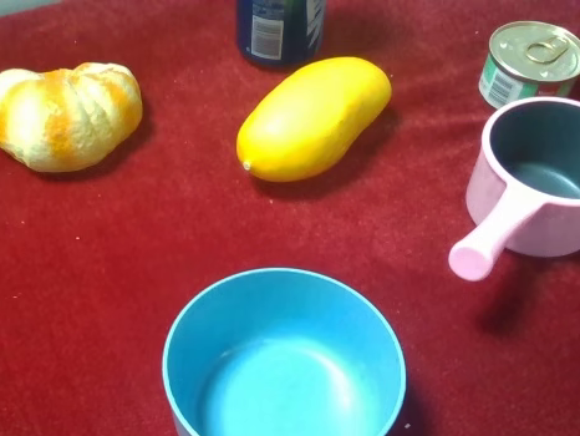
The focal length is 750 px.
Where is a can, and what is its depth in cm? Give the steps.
Position in the image: (279, 31)
Endpoints: (237, 33), (321, 33)
Apparent span = 321 - 237 = 84 px
Real span: about 6.1 cm
Depth = focal length * real span / apparent span = 750 * 6.1 / 84 = 54.5 cm
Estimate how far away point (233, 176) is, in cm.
49.5
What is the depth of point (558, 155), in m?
0.471
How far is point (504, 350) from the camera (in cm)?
41.2
